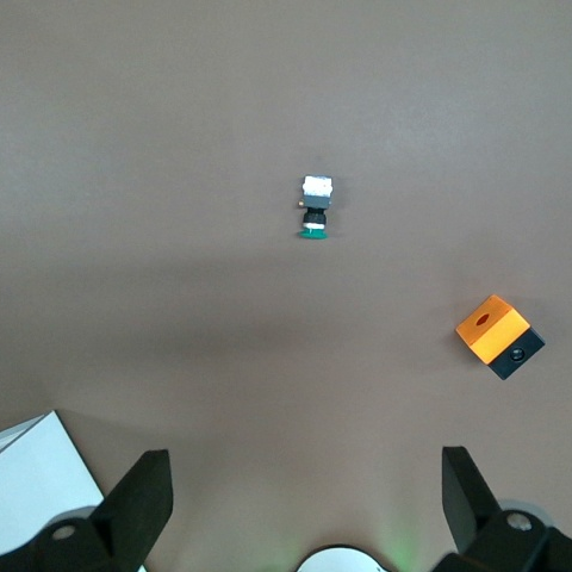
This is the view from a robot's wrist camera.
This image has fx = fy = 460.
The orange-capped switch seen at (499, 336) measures 89 mm across.
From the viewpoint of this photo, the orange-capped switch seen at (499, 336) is 568 mm away.
